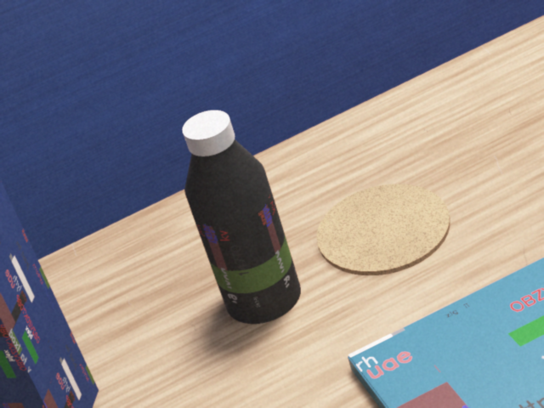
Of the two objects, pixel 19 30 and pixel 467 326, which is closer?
pixel 467 326

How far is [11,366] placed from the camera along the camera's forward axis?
73.4 centimetres

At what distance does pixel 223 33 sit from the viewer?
3.827ft

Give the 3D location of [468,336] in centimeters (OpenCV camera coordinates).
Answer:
(12.0, 8.1, 76.7)

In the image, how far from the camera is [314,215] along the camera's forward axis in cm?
91.9

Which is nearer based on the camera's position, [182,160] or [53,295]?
[53,295]

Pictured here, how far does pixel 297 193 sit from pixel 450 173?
0.11 m

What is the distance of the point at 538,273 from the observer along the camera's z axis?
0.80 metres

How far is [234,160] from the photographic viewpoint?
77.8cm

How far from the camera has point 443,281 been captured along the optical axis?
0.83m

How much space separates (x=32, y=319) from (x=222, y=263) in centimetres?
13.2

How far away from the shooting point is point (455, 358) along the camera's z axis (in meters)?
0.76

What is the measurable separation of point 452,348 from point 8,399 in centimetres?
26.9

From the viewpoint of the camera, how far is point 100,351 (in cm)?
85.8

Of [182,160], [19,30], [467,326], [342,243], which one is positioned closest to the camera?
[467,326]

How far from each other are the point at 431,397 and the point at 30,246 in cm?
25.3

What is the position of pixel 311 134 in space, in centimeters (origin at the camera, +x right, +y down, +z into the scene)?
(3.1, -5.5, 100.1)

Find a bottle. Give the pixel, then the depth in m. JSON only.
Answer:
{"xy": [238, 223], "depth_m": 0.789}
